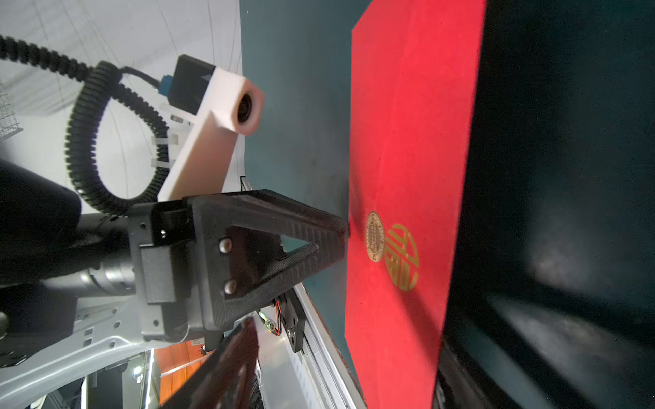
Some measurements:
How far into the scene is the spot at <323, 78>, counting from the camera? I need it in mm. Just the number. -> 185
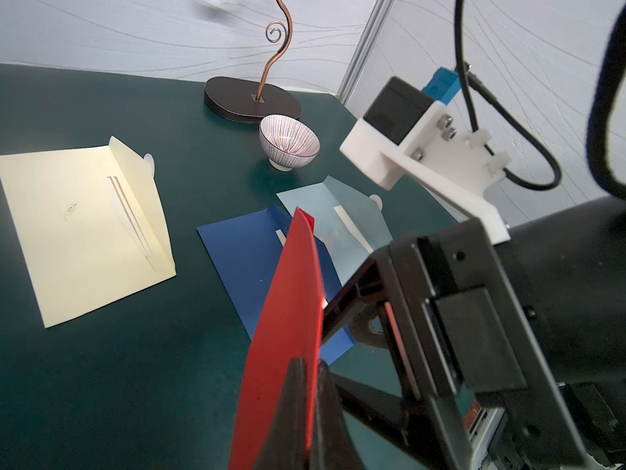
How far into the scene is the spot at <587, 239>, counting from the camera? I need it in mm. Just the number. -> 84
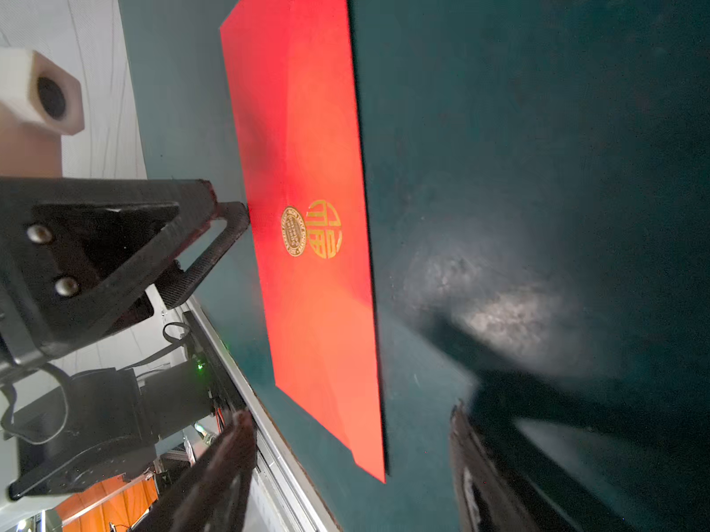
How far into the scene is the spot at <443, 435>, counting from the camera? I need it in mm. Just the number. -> 112
